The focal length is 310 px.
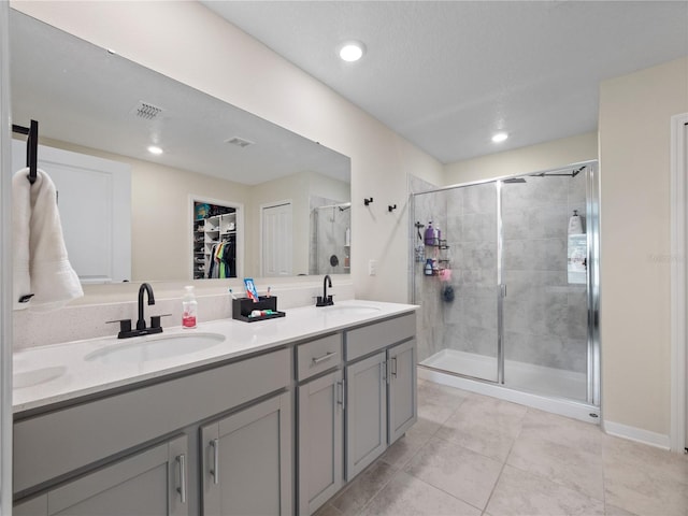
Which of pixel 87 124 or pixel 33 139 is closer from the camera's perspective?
pixel 33 139

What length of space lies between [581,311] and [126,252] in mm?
3700

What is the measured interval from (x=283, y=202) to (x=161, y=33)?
0.95 m

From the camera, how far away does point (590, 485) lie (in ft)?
5.33

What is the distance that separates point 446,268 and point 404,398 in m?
2.07

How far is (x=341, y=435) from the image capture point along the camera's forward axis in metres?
1.45

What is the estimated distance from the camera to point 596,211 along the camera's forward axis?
7.85 ft

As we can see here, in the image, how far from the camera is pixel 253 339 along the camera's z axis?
3.86 feet

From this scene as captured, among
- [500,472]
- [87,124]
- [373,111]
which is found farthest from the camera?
[373,111]

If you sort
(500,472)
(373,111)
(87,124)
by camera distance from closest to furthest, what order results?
(87,124) < (500,472) < (373,111)

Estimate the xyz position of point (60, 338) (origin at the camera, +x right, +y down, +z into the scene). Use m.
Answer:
(-1.03, 0.29, 1.12)

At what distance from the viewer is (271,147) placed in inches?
73.1

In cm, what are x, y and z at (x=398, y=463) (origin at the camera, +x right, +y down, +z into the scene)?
(32, 121, 180)

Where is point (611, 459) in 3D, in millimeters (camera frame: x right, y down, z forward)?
(1606, 1211, 1846)

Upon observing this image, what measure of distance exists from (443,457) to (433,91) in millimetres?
2520

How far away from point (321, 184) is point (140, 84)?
114cm

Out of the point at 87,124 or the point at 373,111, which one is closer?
the point at 87,124

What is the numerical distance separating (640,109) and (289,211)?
2.43 metres

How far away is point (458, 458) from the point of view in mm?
1851

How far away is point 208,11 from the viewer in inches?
61.6

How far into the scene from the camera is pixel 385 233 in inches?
113

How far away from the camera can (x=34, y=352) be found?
102 cm

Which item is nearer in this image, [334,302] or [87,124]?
[87,124]
